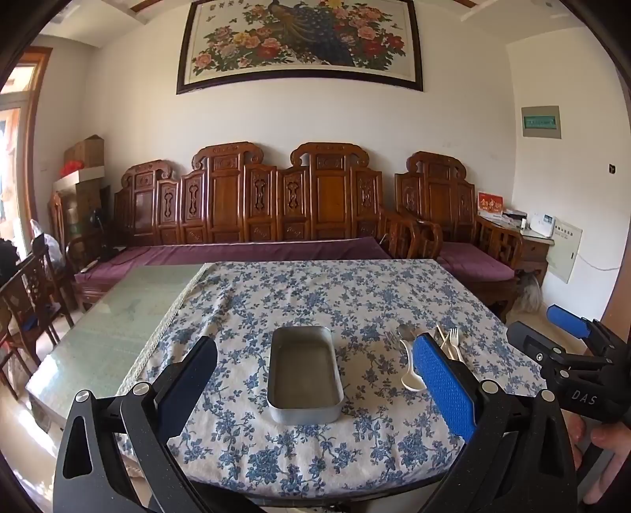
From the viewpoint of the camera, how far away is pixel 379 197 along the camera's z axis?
154.5 cm

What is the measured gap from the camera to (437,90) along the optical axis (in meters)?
1.30

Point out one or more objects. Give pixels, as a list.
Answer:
- glass-topped table [114, 315]
- empty rectangular metal tray [304, 406]

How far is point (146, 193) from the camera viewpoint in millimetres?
1468

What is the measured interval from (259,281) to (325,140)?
1157 millimetres

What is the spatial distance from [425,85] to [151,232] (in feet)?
7.73

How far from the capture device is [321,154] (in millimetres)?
1478

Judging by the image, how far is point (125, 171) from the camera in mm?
1420

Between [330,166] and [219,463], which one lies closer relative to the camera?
[219,463]

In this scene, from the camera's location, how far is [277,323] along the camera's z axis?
1.974 feet

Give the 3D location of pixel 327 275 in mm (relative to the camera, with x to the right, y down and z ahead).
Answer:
(45, 25, 854)

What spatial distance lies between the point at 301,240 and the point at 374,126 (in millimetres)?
956

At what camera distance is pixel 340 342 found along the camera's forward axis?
0.54 m

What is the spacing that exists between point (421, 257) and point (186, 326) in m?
1.14

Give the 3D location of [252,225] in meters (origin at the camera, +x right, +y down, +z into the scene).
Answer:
(-0.413, -0.284, 1.552)

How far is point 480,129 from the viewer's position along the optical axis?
55.25 inches

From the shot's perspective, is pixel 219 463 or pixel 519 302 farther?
pixel 519 302

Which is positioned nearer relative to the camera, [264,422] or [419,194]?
[264,422]
